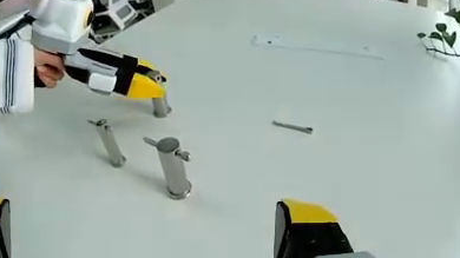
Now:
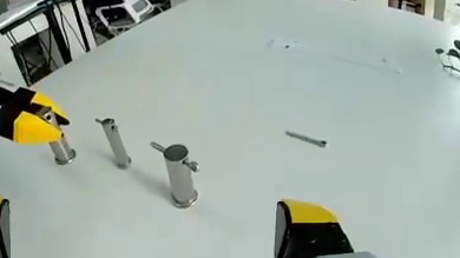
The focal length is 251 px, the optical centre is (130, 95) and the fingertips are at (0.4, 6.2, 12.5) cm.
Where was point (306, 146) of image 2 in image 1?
[292, 134]
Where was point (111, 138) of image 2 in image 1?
[105, 138]
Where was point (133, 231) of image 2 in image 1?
[131, 224]
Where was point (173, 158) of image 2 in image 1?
[166, 150]
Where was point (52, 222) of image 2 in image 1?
[52, 220]
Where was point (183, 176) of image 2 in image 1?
[176, 167]
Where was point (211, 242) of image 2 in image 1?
[208, 230]
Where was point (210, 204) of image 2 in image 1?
[204, 194]
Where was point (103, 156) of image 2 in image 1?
[97, 155]
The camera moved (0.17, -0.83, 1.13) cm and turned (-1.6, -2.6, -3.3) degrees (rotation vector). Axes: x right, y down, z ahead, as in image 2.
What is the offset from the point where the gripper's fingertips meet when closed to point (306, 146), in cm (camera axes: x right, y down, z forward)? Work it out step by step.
Match in image 1: (292, 134)
Lens distortion: too large to triangulate
Depth ≈ 22.3 cm
Right of the camera ≈ 19.3 cm
Down from the camera ≈ 5.7 cm
From the fingertips = (right, down, depth) − fingertips = (19.3, 5.7, 22.3) − (0.4, 6.2, 12.5) = (18.9, -0.5, 9.8) cm
If I closed now, would that point be between the fingertips? no
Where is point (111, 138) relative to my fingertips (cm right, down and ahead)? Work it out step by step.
Match in image 1: (105, 138)
Lens distortion: small
Without the rotation = (105, 138) rotated by (1.6, 2.6, 3.3) degrees = (114, 130)
Disparity in y = 130 − 138 = -8 px, too small to triangulate
Depth ≈ 25.7 cm
Right of the camera = (x − centre x) × depth / focal length = (111 − 130) × 25.7 / 251 = -1.9 cm
Down from the camera = (y − centre y) × depth / focal length = (138 − 95) × 25.7 / 251 = 4.4 cm
From the fingertips = (right, down, depth) − fingertips = (-1.9, 4.4, 25.7) − (0.4, 6.2, 12.5) = (-2.3, -1.8, 13.2) cm
If I closed now, would that point be between the fingertips? no
